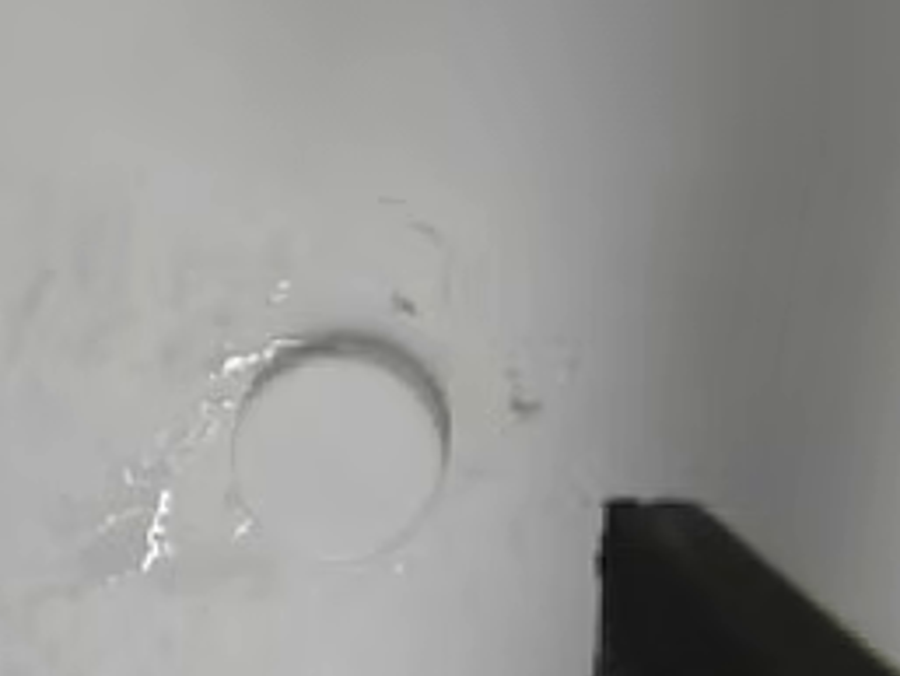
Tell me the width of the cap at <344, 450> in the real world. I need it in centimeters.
4.1 centimeters
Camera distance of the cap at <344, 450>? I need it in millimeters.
318 millimeters
